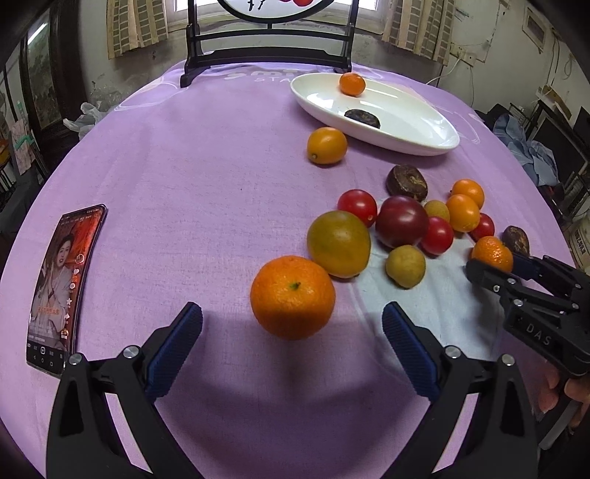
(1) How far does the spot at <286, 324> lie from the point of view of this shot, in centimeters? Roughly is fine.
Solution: 10 cm
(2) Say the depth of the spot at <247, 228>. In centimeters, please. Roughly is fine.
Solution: 16 cm
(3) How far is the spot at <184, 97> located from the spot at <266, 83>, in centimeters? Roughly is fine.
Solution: 14 cm
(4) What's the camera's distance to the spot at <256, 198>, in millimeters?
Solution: 176 mm
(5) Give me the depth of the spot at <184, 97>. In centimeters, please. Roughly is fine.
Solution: 29 cm
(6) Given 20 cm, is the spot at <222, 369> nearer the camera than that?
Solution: Yes
